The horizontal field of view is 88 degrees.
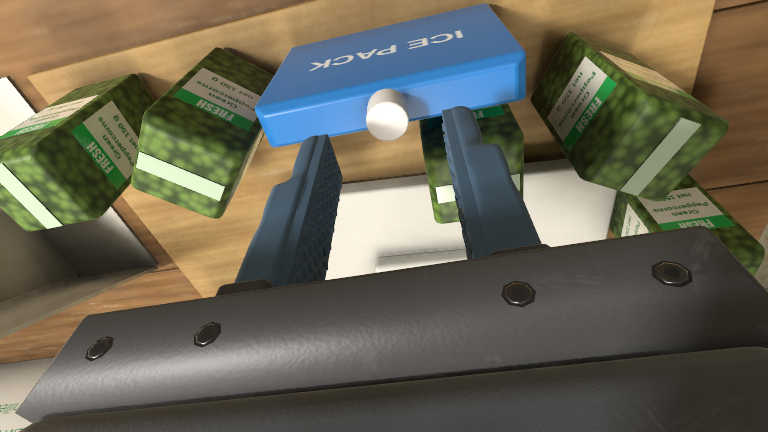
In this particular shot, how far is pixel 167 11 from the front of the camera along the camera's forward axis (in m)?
0.253

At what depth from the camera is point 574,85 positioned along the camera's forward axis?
222mm

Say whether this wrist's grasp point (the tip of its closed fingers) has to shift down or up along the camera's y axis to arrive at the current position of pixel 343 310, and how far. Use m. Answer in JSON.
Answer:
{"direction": "down", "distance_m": 0.042}

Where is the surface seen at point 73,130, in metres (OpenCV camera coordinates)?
(-0.163, -0.045, 0.211)

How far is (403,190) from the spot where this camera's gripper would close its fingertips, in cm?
14.8

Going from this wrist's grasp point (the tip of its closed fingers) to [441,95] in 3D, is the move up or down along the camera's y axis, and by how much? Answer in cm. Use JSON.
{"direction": "up", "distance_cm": 2.6}

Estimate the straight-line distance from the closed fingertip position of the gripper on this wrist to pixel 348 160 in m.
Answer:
0.163

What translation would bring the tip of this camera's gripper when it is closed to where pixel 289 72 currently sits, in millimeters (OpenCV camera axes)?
(-52, -50, 62)

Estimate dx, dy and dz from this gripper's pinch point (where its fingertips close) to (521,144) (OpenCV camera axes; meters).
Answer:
(0.061, -0.006, 0.033)

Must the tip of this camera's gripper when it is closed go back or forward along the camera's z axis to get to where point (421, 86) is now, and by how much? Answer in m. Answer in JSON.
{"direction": "forward", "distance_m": 0.021}

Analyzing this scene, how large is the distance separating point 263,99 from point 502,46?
0.364 ft

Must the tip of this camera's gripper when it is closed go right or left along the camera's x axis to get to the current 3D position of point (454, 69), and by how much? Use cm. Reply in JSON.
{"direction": "right", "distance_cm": 2.8}

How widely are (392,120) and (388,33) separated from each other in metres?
0.090

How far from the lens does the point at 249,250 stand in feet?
0.338

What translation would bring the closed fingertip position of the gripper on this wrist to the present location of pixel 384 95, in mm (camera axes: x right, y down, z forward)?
(-2, -24, 16)

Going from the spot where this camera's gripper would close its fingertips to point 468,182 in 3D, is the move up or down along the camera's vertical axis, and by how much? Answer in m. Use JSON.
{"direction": "down", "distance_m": 0.018}

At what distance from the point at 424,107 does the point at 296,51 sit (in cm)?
10.9

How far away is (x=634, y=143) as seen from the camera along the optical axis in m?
0.180

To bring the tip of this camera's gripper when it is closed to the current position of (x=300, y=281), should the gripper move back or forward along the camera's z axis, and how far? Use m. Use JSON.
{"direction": "back", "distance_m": 0.054}

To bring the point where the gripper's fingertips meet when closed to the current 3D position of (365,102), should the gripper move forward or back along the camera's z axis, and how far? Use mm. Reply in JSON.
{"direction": "forward", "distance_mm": 26}
